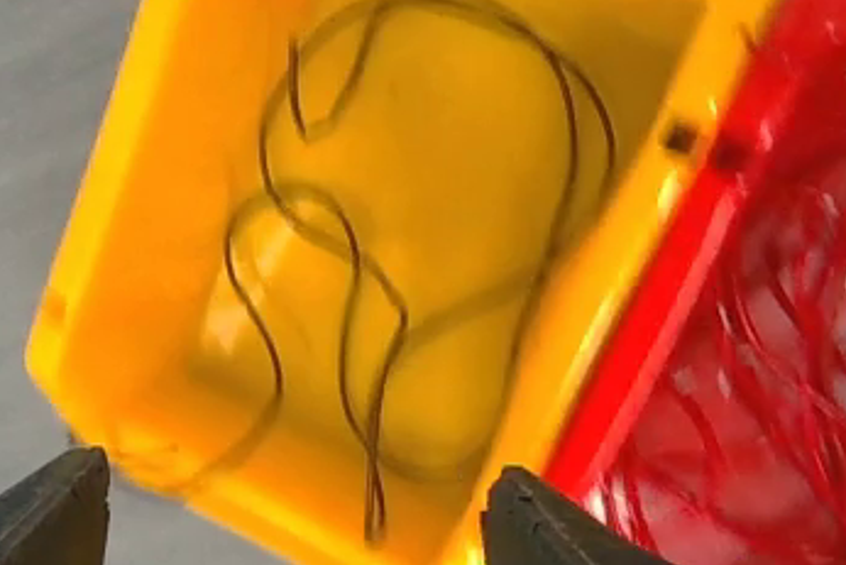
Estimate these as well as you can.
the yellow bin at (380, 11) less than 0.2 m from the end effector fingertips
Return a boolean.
True
